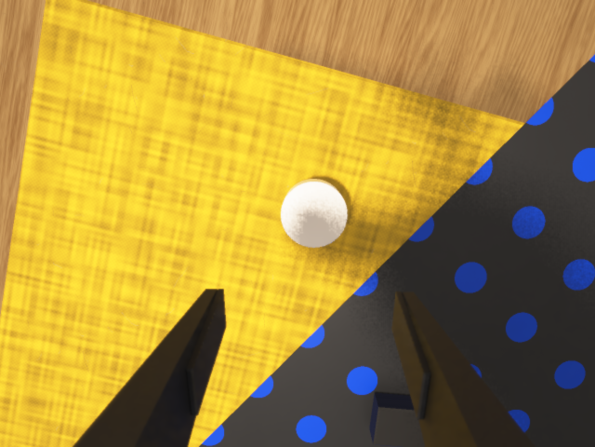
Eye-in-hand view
So which is further, the spot at pixel x=342, y=20 or the spot at pixel x=376, y=399? Use a full sentence.
Answer: Of the spot at pixel x=342, y=20 and the spot at pixel x=376, y=399, the more remote from the camera is the spot at pixel x=342, y=20.
Quick one: depth of the cylinder at x=313, y=213? Use a full sentence.
Answer: Looking through the camera, the cylinder at x=313, y=213 is about 24.0 centimeters away.
60 centimeters: is the spot at pixel x=159, y=121 farther than that from the camera? True or false?
Answer: False.
In this picture, how far from the camera is the spot at pixel x=100, y=310? Use a full sentence.
Answer: The spot at pixel x=100, y=310 has a depth from the camera of 27.5 centimeters.
What's the range from the camera to the spot at pixel x=99, y=268? Use a full sentence.
Answer: The spot at pixel x=99, y=268 has a depth from the camera of 27.0 centimeters.
